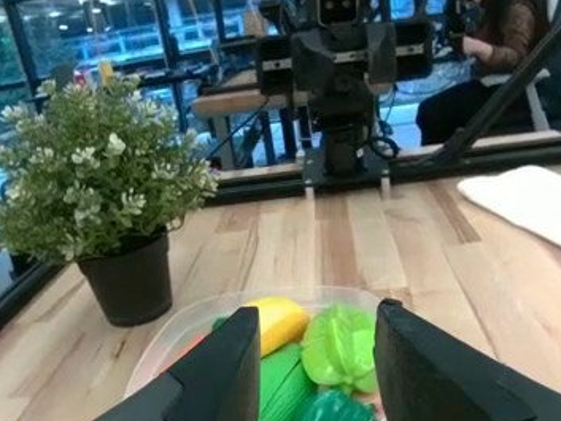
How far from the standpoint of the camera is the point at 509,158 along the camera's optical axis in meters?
0.75

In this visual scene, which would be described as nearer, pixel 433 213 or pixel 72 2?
pixel 433 213

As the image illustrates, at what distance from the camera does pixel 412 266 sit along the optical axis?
1.664 ft

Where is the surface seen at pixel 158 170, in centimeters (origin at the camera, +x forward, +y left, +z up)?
(42.0, 10.0, 3.2)

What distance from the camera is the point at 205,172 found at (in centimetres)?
45.5

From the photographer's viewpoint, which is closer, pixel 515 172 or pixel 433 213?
pixel 433 213

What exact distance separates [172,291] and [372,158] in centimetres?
38.6

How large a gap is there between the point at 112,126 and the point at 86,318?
202 millimetres

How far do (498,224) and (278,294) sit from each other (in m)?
0.26

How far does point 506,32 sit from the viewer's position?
2206 mm

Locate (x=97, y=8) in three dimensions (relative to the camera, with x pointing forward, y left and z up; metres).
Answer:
(3.751, 1.327, 1.458)

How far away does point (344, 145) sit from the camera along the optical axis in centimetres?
73.1

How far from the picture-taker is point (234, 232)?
0.66 m

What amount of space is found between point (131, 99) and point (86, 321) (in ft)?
0.72

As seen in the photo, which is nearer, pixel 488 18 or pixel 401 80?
pixel 401 80

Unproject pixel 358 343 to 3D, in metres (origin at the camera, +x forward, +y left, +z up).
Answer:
(0.303, -0.046, -0.079)

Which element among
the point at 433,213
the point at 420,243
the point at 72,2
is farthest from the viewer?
the point at 72,2

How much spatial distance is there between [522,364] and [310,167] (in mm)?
488

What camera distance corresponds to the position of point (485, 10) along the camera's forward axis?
2242 millimetres

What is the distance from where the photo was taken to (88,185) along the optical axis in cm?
40.7

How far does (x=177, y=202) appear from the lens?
16.89 inches

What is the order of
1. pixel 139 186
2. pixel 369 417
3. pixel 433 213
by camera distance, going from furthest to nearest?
pixel 433 213
pixel 139 186
pixel 369 417

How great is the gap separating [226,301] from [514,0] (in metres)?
2.22
